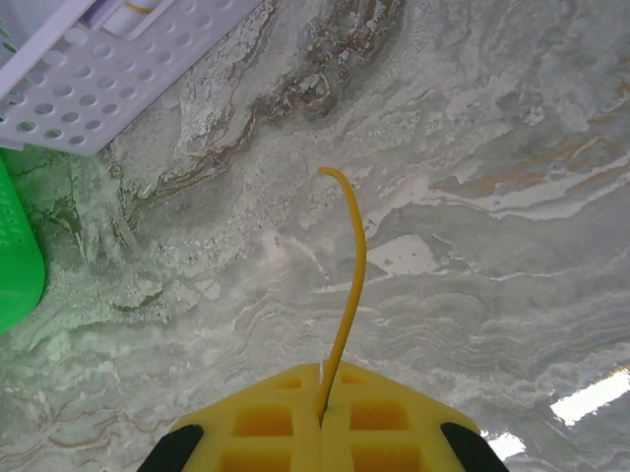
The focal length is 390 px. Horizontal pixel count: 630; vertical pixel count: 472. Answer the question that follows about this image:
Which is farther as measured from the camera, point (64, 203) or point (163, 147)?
point (64, 203)

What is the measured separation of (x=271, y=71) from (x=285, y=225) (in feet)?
0.289

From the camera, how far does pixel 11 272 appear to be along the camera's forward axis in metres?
0.226

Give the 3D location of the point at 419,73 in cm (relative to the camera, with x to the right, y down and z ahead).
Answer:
(5.2, -8.1, 19.1)

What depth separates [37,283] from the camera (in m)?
0.250

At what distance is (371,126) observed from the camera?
0.646 ft

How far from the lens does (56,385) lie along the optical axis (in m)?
0.255

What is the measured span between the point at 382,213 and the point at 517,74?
8.9 centimetres

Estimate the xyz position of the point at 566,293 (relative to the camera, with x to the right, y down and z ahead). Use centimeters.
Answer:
(10.9, 2.5, 16.7)

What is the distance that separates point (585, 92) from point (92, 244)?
28.7 centimetres

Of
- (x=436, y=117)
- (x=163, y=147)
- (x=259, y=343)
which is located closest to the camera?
(x=436, y=117)

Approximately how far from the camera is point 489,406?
0.174m

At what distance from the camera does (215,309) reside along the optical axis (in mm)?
220

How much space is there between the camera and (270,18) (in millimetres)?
218

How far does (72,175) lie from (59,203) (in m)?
0.021

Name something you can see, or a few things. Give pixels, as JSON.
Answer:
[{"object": "yellow cable", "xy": [353, 296]}]

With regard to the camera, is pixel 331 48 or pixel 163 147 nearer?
pixel 331 48

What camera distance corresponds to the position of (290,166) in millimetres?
210
